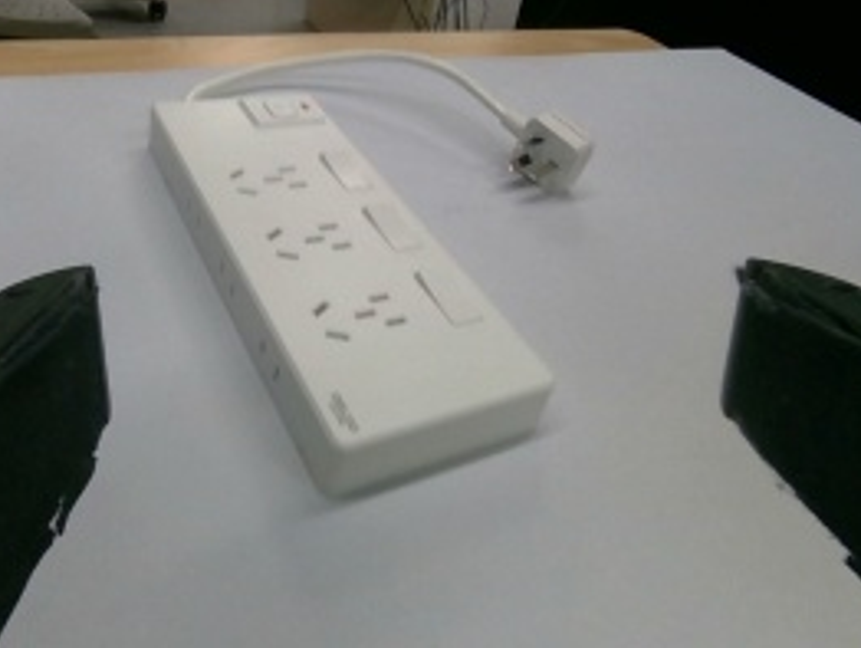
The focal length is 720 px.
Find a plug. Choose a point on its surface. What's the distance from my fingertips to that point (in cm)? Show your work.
Where the fingertips would meet: at (400, 301), depth: about 11.4 cm
Plug: at (553, 146), depth: about 37.6 cm
Forward = object depth - fingertip depth = 37.6 - 11.4 = 26.2 cm
Right of the fingertips: about 10.3 cm
Down from the fingertips: about -6.4 cm
Distance = sqrt(forward^2 + right^2 + down^2) = sqrt(26.2^2 + 10.3^2 + (-6.4)^2) = 28.9 cm
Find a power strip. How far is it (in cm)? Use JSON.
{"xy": [402, 376], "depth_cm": 23.1}
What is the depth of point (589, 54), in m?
0.588
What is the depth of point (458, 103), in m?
0.465
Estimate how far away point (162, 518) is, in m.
0.205
